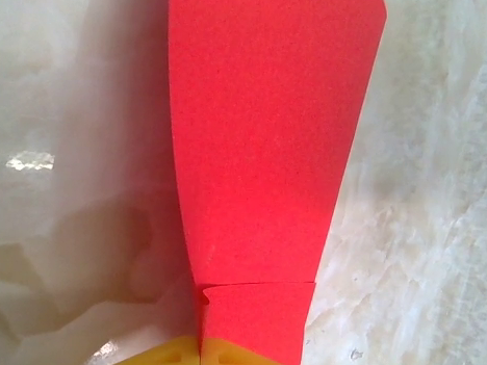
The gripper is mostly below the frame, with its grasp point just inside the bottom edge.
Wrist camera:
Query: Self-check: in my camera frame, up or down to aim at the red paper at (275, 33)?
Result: Up, as the camera sees it.
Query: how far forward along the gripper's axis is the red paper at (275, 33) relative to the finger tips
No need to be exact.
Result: Close to 0.05 metres.
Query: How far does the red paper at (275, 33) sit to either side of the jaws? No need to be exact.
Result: Close to 0.02 metres to the right.
